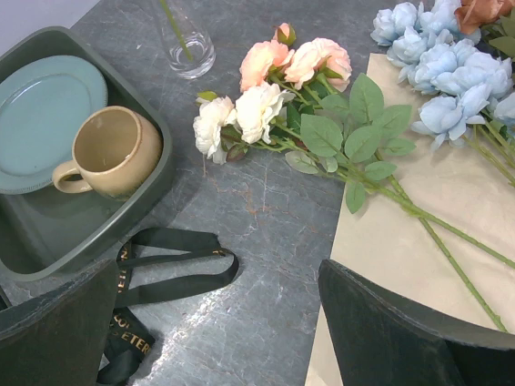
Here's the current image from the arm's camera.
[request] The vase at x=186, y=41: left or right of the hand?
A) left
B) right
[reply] A
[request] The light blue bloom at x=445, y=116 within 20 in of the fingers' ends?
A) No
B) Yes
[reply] B
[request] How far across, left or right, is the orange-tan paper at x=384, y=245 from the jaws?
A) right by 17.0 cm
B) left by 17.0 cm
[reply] A
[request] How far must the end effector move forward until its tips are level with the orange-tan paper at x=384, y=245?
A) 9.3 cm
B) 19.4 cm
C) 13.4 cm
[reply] C
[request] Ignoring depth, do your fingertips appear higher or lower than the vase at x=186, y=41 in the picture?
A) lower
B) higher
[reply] A
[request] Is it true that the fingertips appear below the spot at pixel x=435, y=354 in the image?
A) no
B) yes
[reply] A
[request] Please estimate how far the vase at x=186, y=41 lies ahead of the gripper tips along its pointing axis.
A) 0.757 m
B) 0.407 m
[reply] B
